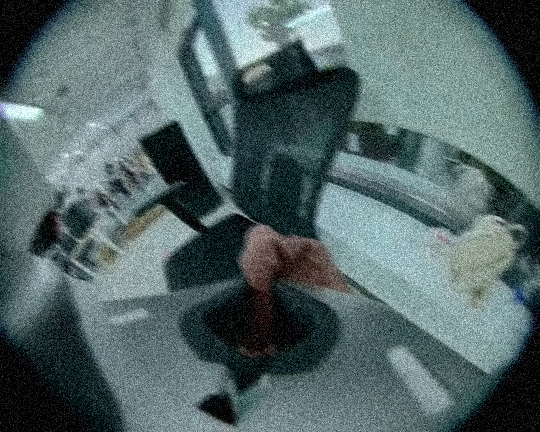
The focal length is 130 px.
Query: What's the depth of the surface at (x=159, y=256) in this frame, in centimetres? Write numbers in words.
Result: one hundred twenty-seven centimetres
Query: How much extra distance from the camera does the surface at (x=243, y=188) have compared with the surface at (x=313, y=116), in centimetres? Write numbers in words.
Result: twenty-eight centimetres
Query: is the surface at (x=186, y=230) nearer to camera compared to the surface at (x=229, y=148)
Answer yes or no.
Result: yes
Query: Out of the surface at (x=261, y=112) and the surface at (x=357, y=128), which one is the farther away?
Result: the surface at (x=357, y=128)
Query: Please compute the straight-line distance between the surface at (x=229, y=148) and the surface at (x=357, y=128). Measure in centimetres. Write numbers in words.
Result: one hundred sixty-four centimetres
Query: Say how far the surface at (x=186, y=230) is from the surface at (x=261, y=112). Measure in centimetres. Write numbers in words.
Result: one hundred fifty-seven centimetres
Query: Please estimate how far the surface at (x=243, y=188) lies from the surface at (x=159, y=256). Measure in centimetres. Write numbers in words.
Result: one hundred fifty-six centimetres
